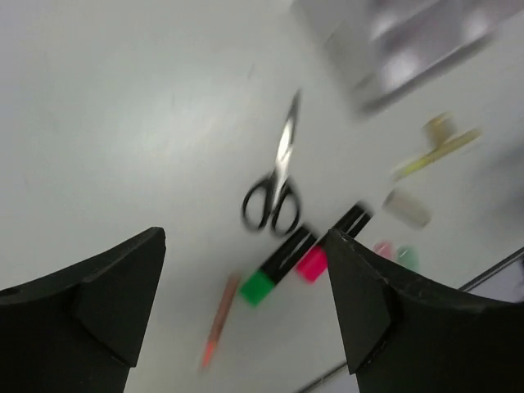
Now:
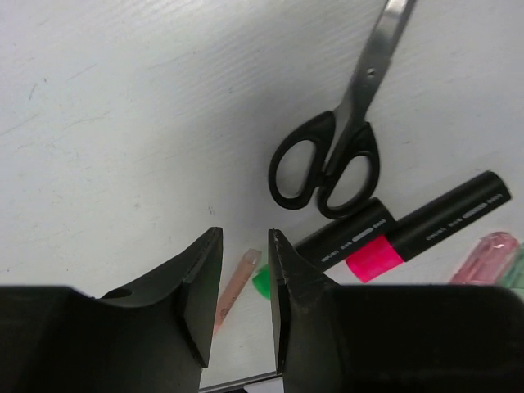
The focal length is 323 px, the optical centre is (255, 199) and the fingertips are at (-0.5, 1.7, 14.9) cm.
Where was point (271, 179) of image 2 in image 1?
[243, 215]
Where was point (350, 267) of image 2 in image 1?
[298, 272]
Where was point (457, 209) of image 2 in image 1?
[344, 226]
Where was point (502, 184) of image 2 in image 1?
[360, 210]
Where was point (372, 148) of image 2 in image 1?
[293, 191]
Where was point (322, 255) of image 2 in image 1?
[280, 263]
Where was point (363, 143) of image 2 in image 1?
[288, 189]
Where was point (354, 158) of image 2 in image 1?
[285, 198]
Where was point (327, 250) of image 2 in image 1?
[282, 258]
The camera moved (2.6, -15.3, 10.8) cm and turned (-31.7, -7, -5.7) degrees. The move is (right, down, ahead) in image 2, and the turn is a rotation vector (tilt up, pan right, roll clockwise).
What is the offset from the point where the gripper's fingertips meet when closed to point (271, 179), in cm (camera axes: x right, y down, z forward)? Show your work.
Match in image 1: (243, 215)
Lens distortion: small
Corrected for the turn = (243, 215) rotated by (31.7, 7, 5.7) degrees = (293, 21)
Parallax in y = 21 - 179 = -158 px
Pixels from centre = 21 - 199 = -178 px
Depth = (focal length * move down - pixels from centre * move ahead) / parallax = (323 * (-15.3) - (-178) * 10.8) / (-158) = (-4941.9 - (-1922.4)) / (-158) = -3019.5 / (-158) = 19.1 cm
Right of the camera = (x - centre x) * depth / focal length = (271 - 255) * 19.1 / 323 = 0.9 cm
Down from the camera = (y - centre y) * depth / focal length = (179 - 199) * 19.1 / 323 = -1.2 cm
From the fingertips = (right, down, depth) - fingertips = (0.9, -1.2, 19.1) - (-0.5, 1.7, 14.9) = (1.4, -2.9, 4.2) cm
Would closing now pinch that exact spot? no
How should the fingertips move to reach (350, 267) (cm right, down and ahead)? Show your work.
Match in image 1: (298, 272)
Lens distortion: small
Corrected for the turn = (298, 272) rotated by (31.7, 7, 5.7) degrees = (343, 94)
Parallax in y = 94 - 267 = -173 px
Pixels from centre = 94 - 199 = -105 px
Depth = (focal length * move down - pixels from centre * move ahead) / parallax = (323 * (-15.3) - (-105) * 10.8) / (-173) = (-4941.9 - (-1134)) / (-173) = -3807.9 / (-173) = 22.0 cm
Right of the camera = (x - centre x) * depth / focal length = (350 - 255) * 22.0 / 323 = 6.5 cm
Down from the camera = (y - centre y) * depth / focal length = (267 - 199) * 22.0 / 323 = 4.6 cm
From the fingertips = (right, down, depth) - fingertips = (6.5, 4.6, 22.0) - (-0.5, 1.7, 14.9) = (7.0, 2.9, 7.1) cm
Would closing now pinch that exact spot? no
